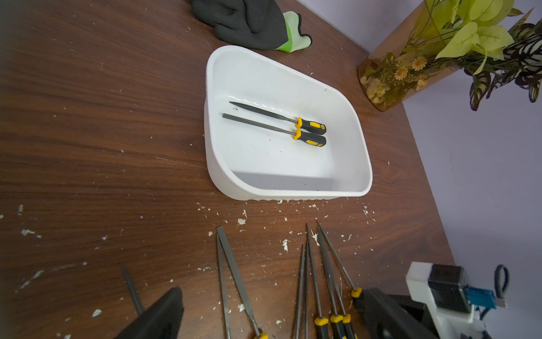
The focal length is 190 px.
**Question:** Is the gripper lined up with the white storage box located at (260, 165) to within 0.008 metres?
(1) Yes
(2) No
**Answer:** (2)

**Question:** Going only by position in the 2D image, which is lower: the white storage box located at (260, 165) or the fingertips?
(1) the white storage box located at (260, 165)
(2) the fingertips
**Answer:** (2)

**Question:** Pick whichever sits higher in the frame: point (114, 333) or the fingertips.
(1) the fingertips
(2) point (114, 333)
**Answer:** (1)

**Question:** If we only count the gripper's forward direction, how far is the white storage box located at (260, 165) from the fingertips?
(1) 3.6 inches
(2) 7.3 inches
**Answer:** (2)

